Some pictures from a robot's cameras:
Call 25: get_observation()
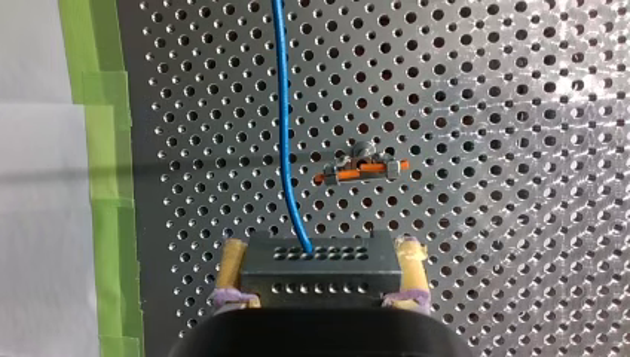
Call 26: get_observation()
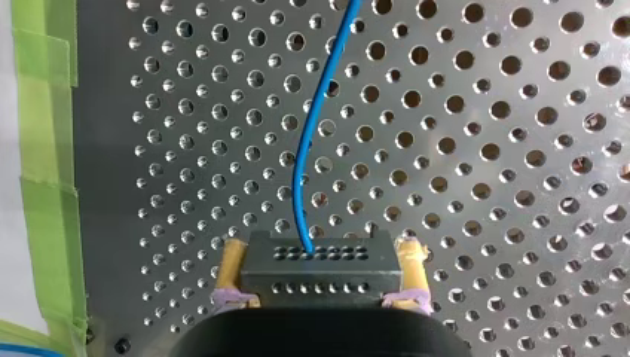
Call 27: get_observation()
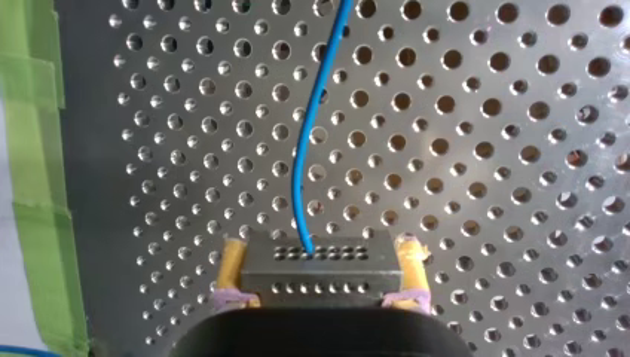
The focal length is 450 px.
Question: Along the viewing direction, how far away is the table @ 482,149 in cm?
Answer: 21.2cm.

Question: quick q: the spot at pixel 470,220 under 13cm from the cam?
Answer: No.

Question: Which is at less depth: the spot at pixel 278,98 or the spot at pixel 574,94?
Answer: The spot at pixel 574,94.

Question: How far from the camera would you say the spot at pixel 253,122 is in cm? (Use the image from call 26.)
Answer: 23.8cm.

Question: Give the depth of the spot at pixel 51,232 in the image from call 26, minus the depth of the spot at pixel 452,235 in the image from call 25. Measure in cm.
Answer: -5.1cm.

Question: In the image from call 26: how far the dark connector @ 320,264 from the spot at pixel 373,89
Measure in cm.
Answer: 13.4cm.

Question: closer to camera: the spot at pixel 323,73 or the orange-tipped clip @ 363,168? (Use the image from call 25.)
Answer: The orange-tipped clip @ 363,168.

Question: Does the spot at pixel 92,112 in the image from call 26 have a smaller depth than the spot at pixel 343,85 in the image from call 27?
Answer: No.

